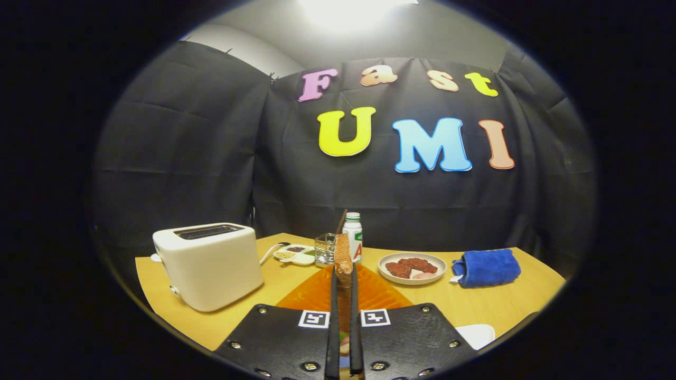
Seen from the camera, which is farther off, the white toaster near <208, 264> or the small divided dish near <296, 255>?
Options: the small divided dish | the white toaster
the small divided dish
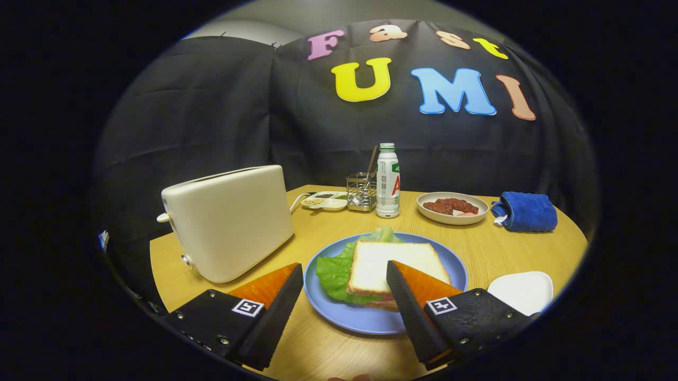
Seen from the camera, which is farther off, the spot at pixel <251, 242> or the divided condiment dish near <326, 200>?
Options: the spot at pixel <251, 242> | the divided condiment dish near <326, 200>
the divided condiment dish near <326, 200>
